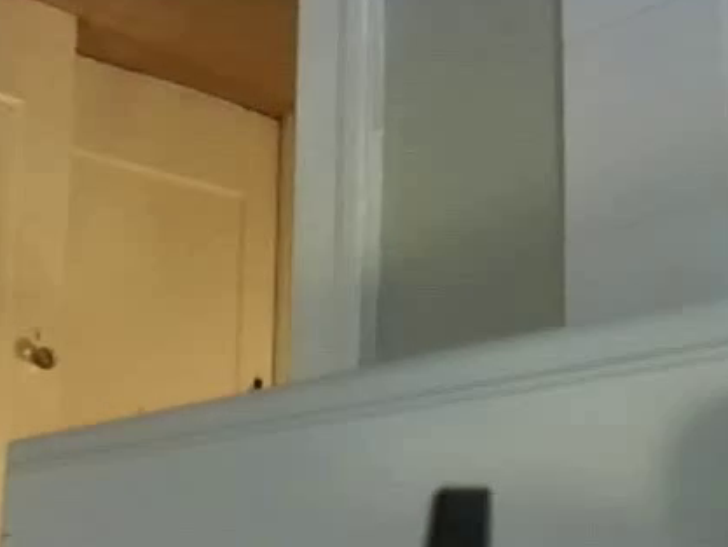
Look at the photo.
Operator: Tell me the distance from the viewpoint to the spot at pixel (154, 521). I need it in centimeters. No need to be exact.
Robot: It's about 35 centimeters away.
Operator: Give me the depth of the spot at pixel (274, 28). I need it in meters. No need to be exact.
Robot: Around 3.18 meters.
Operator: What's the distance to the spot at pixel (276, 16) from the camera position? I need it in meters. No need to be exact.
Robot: Maybe 3.12 meters.
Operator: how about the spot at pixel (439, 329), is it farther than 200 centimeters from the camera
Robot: no
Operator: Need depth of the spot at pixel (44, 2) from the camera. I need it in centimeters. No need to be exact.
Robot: It's 314 centimeters away.
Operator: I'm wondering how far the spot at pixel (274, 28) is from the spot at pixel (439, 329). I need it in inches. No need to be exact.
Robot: That's roughly 100 inches.
